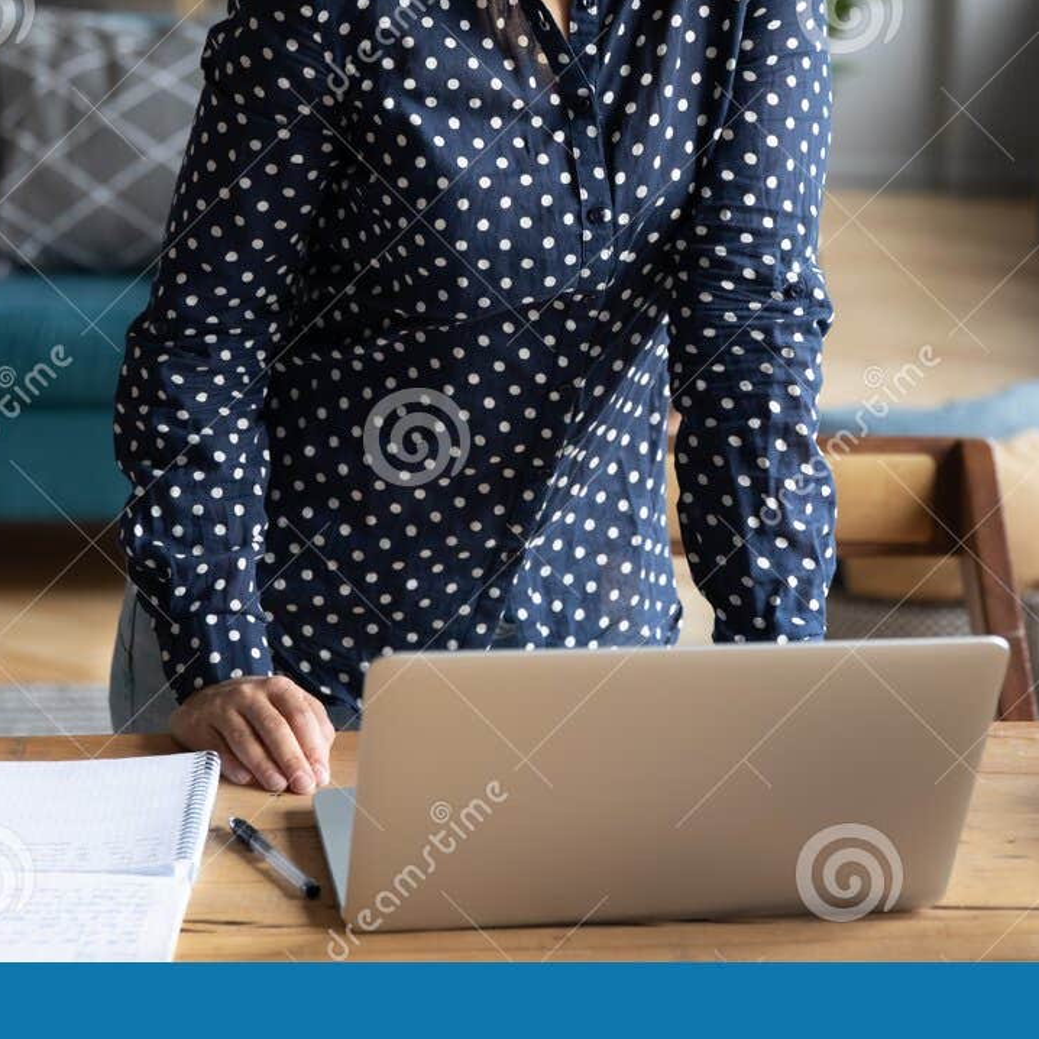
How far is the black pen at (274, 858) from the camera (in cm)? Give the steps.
Edge pixels: (228, 819), (319, 898)
Actual size across the view ≈ 5.9 cm
Size in the image = sqrt((319 - 228)^2 + (898 - 819)^2) = 121 px
Focal length ≈ 2430 px
Depth = focal length * actual size / size in the image = 2430 * 5.9 / 121 = 118.5 cm
